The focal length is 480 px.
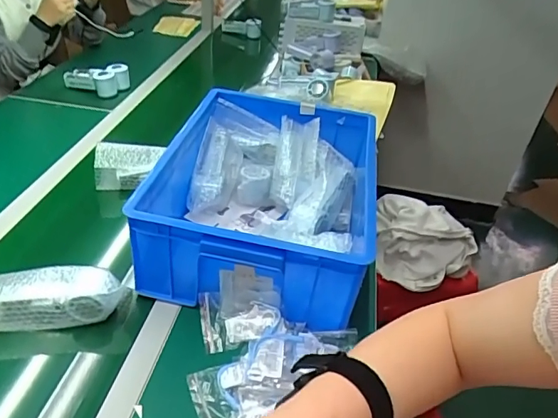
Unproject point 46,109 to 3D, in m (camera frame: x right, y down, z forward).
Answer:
(-0.618, -0.264, 1.250)

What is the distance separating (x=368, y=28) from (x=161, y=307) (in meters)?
1.224

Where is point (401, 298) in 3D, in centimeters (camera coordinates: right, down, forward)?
(28.0, 20.6, 111.0)

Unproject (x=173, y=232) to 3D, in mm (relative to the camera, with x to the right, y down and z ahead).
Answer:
(-144, 32, 647)

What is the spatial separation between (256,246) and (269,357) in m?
0.148

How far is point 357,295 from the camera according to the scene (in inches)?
25.86

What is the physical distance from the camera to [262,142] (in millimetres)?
991

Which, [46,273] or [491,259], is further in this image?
[491,259]

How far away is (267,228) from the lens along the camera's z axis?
807 millimetres

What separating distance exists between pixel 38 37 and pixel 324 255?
1189 millimetres

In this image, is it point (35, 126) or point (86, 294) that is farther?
point (35, 126)

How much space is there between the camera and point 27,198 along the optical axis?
83.0cm

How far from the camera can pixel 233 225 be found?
2.898 ft

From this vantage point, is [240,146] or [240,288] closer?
[240,288]

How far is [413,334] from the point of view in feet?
1.255

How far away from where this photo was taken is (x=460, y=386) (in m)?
0.385

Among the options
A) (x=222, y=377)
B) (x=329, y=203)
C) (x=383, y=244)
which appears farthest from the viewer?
(x=383, y=244)

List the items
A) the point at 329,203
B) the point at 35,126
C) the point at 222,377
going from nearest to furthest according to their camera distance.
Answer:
1. the point at 222,377
2. the point at 329,203
3. the point at 35,126

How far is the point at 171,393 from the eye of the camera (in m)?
0.663

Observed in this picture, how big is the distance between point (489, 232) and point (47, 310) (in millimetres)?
2012

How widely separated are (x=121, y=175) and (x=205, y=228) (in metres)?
0.397

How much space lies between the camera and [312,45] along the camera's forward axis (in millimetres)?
1407

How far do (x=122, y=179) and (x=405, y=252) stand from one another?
25.21 inches
